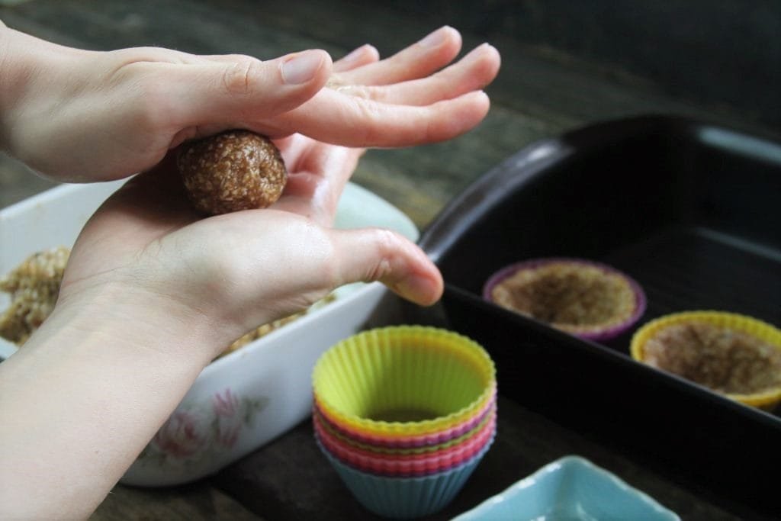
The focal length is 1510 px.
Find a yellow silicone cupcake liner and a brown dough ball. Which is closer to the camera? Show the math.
Yellow silicone cupcake liner: at (403, 381), depth ≈ 57.0 cm
Brown dough ball: at (232, 172), depth ≈ 50.0 cm
Depths: 50.0 < 57.0
Answer: brown dough ball
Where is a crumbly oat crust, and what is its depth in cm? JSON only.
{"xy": [567, 296], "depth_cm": 67.0}
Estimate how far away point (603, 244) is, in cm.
72.3
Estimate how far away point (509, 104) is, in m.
0.90
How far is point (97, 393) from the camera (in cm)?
45.4
